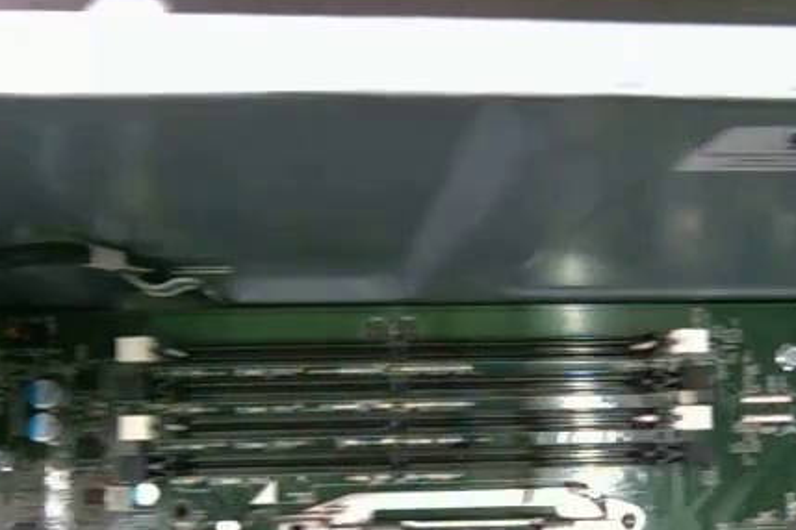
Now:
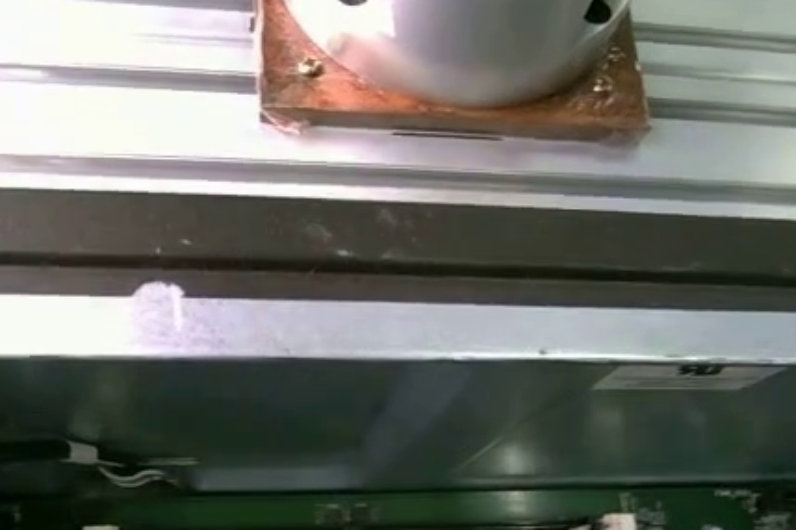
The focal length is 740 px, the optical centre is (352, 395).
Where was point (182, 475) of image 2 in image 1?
[220, 286]
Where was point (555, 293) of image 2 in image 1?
[649, 5]
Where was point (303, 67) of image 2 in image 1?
out of view
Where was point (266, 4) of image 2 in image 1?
out of view
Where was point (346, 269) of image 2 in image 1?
out of view
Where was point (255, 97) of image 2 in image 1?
out of view
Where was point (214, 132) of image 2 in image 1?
out of view
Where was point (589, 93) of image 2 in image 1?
out of view
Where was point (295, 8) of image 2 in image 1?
out of view
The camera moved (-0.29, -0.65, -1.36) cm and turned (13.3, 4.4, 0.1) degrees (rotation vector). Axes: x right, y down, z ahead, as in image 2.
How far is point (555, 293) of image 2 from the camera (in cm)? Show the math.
Match in image 1: (649, 5)
Lens distortion: small
Corrected for the turn = (649, 5) rotated by (-13.3, -4.4, -0.1) degrees = (562, 210)
Disparity in y = 210 − 293 = -83 px
Pixels from centre = 210 − 395 = -185 px
Depth = (focal length × move down − pixels from centre × move ahead) / disparity = (740 × (-0.65) − (-185) × (-1.36)) / (-83) = (-481 − 251.6) / (-83) = -732.6 / (-83) = 8.8 cm
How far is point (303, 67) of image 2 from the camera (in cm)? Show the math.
Match in image 1: out of view, so can't triangulate
Estimated depth ≈ 28.0 cm
